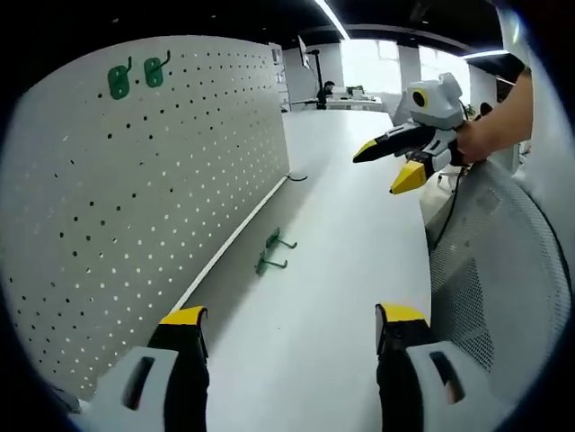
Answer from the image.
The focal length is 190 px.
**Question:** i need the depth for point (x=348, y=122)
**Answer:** 107 cm

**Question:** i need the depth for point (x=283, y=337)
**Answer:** 20 cm

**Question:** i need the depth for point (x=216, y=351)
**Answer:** 19 cm

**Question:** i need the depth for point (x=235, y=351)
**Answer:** 19 cm

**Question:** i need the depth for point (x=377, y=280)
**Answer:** 25 cm

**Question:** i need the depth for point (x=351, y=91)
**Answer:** 302 cm

